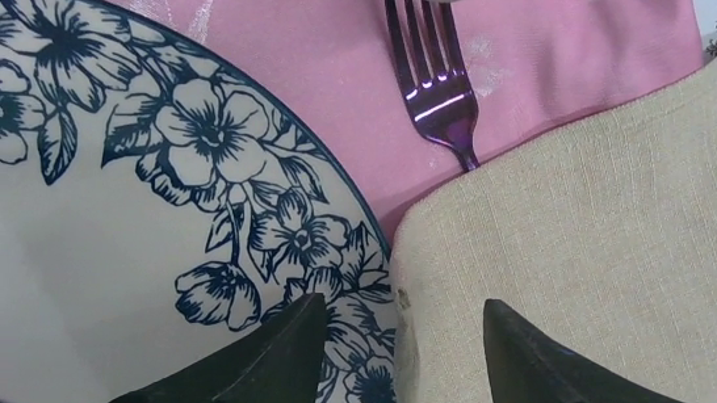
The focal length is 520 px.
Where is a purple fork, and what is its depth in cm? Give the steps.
Location: (434, 80)
Edges: (398, 82), (464, 64)
Size in pixels = sqrt((464 - 398)**2 + (82 - 64)**2) = 68 px
Real size ~ 2.3 cm
Distance = focal length * real size / size in pixels = 520 * 2.3 / 68 = 17.6 cm
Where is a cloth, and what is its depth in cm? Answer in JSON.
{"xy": [588, 28], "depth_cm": 17.4}
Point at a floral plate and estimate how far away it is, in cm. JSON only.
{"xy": [173, 208], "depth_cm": 14.4}
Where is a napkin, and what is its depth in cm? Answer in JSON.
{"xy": [661, 231], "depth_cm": 20.3}
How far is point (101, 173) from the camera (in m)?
0.137
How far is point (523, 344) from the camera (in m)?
0.103
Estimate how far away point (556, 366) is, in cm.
9.1
